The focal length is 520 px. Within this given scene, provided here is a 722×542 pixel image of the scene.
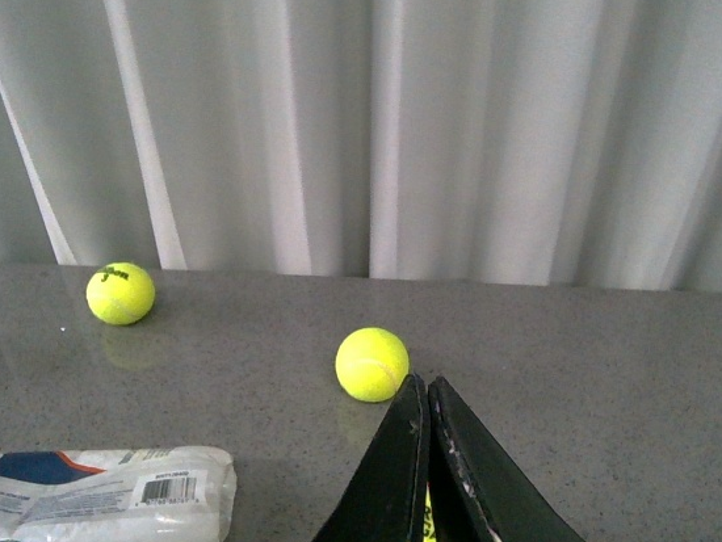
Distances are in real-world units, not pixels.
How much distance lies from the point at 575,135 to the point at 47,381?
60.2cm

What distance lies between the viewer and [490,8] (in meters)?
0.526

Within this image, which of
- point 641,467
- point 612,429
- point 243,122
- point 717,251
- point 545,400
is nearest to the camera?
point 641,467

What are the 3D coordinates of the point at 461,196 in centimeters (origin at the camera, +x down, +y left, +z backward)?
(-9.3, -12.5, -64.9)

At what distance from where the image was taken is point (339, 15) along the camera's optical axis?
1.775ft

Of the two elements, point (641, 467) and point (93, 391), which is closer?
point (641, 467)

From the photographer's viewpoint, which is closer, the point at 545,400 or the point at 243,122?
the point at 545,400

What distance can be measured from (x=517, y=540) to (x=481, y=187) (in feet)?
1.996

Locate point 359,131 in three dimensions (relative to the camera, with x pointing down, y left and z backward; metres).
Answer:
(-0.164, 0.002, -0.617)

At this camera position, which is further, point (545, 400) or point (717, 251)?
point (717, 251)

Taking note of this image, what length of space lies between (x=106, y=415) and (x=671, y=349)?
575mm

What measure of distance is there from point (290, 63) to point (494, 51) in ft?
0.705

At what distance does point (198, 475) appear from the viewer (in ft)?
1.162

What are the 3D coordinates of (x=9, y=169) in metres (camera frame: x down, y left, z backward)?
(-0.128, 0.445, -0.665)

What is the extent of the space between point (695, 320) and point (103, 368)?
66.2 centimetres

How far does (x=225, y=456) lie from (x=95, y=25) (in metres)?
0.477

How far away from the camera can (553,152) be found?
0.577 metres

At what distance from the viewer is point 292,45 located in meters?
0.532

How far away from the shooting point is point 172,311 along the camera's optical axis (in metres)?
0.625

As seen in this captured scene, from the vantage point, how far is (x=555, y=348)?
558 mm

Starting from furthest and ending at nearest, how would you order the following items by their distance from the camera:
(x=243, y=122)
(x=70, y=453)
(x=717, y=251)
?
(x=717, y=251), (x=243, y=122), (x=70, y=453)

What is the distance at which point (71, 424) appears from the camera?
18.38 inches

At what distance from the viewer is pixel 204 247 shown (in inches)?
27.52
